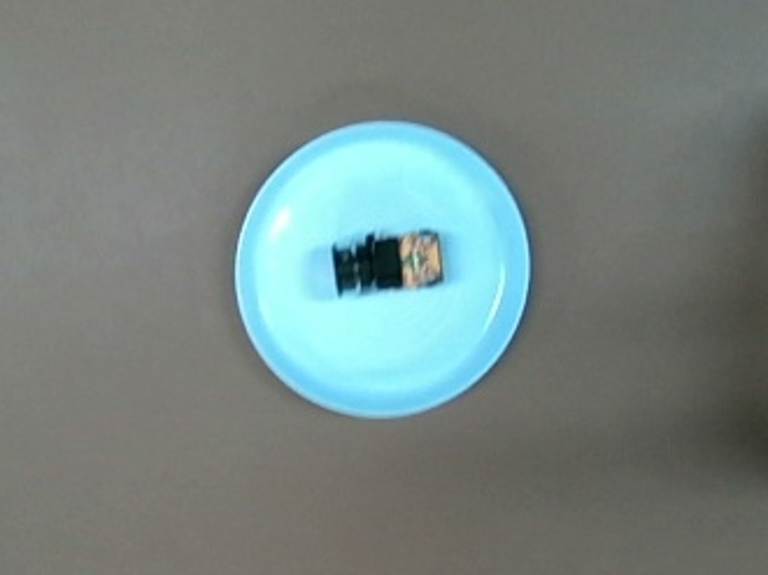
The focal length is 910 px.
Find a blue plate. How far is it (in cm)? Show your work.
Position in the image: (394, 352)
Edges: (236, 268), (529, 268)
Size in pixels = 529 - 236 = 293 px
Real size ≈ 18.7 cm
Depth = focal length · real size / size in pixels = 910 · 18.7 / 293 = 58.1 cm
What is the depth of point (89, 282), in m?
0.61
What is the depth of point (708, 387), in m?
0.58
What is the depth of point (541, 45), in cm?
56.0
